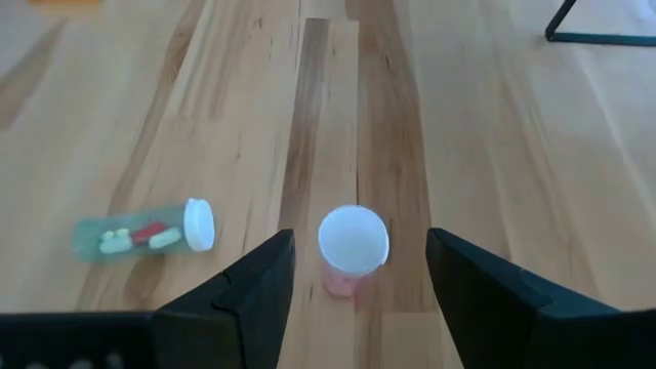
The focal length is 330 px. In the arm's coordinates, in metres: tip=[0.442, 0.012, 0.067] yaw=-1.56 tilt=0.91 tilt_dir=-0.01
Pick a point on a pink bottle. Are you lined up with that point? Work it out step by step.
Pink bottle: at (354, 240)
Where the gripper would land, going straight down: (362, 255)
Gap right in the image ≈ -0.003 m
Gap up in the image ≈ 0.005 m
Image right, in the arm's axes = (cos(yaw), sin(yaw)) = (cos(-1.56), sin(-1.56)) = (0.011, -1.000)
Image up, in the arm's axes = (-sin(yaw), cos(yaw)) = (1.000, 0.011)
Move = gap right · image right + gap up · image up = -0.003 · (0.011, -1.000) + 0.005 · (1.000, 0.011) = (0.005, 0.003) m
Target = tip + move = (0.442, 0.012) + (0.005, 0.003) = (0.447, 0.015) m
Length of the move = √(0.005² + 0.003²) = 0.006 m
Lined up (within 0.02 m)? 0.006 < 0.02, so yes
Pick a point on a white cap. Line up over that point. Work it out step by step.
White cap: at (199, 218)
Where the gripper would land, going straight down: (362, 255)
Gap right in the image ≈ -0.078 m
Gap up in the image ≈ 0.031 m
Image right, in the arm's axes = (cos(yaw), sin(yaw)) = (cos(-1.56), sin(-1.56)) = (0.011, -1.000)
Image up, in the arm's axes = (-sin(yaw), cos(yaw)) = (1.000, 0.011)
Move = gap right · image right + gap up · image up = -0.078 · (0.011, -1.000) + 0.031 · (1.000, 0.011) = (0.030, 0.078) m
Target = tip + move = (0.442, 0.012) + (0.030, 0.078) = (0.472, 0.090) m
Length of the move = √(0.030² + 0.078²) = 0.084 m
Lined up before moving (within 0.02 m)? 0.084 ≥ 0.02, so no
